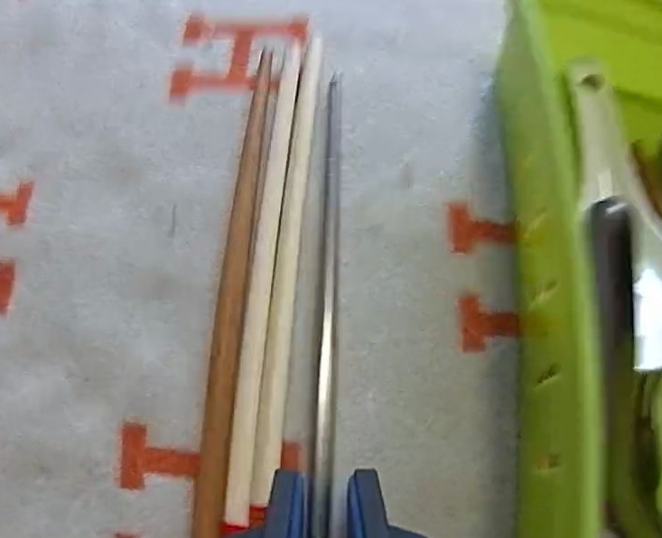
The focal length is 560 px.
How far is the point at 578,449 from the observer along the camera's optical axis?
0.296ft

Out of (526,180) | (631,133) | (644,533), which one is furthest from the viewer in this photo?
(631,133)

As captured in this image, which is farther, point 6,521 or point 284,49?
point 284,49

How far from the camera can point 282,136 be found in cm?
16.8

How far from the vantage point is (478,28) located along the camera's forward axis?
0.197 metres

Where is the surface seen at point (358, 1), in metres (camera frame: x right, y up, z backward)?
(0.011, 0.106, -0.199)

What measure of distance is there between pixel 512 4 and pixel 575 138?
51 millimetres

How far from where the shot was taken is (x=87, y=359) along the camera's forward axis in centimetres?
13.7

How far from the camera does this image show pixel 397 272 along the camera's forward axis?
0.151 metres

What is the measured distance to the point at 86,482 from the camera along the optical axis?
124 millimetres

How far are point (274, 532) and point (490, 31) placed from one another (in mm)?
192

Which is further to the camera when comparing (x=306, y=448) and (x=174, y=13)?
(x=174, y=13)

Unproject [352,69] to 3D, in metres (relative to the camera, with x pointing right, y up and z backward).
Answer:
(0.008, 0.069, -0.183)

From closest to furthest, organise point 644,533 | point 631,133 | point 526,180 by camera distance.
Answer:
point 644,533, point 526,180, point 631,133

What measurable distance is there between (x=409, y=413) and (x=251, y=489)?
0.044 meters

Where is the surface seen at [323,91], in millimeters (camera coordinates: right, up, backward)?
(-2, 59, -177)

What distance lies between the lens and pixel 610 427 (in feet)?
0.357

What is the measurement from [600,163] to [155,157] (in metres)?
0.138

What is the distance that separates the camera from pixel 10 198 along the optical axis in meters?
0.158

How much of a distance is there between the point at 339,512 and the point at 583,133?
0.137 meters

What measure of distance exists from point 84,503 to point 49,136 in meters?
0.120

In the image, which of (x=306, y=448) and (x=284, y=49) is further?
(x=284, y=49)

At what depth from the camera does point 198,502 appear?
123 mm
